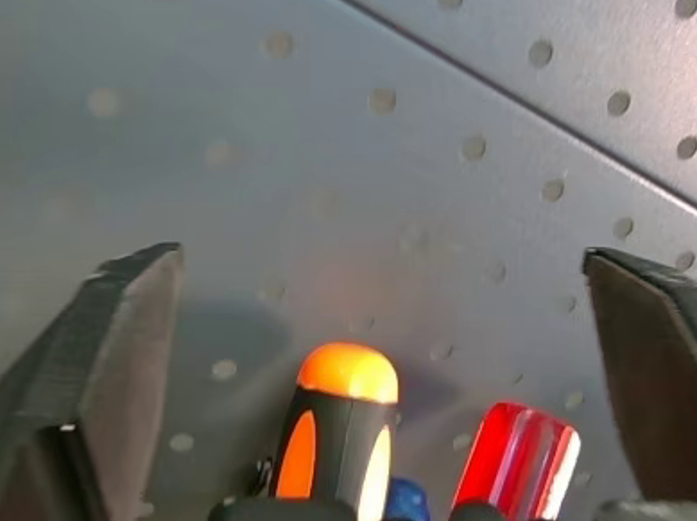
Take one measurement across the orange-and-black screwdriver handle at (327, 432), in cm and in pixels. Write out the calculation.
Physical span ≈ 2.6 cm
Edges: (286, 421), (391, 450)
Span in pixels = √((391 − 286)² + (450 − 421)²) = 109 px
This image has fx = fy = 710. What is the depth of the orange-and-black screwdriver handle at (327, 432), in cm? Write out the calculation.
Distance from the camera = focal length × physical span ÷ span in pixels = 710 × 2.6 ÷ 109 = 16.9 cm
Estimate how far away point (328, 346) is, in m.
0.173
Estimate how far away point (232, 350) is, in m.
0.168
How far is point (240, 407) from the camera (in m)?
0.176
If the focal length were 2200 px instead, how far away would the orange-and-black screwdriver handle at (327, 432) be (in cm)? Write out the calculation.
Distance from the camera = focal length × physical span ÷ span in pixels = 2200 × 2.6 ÷ 109 = 52.5 cm
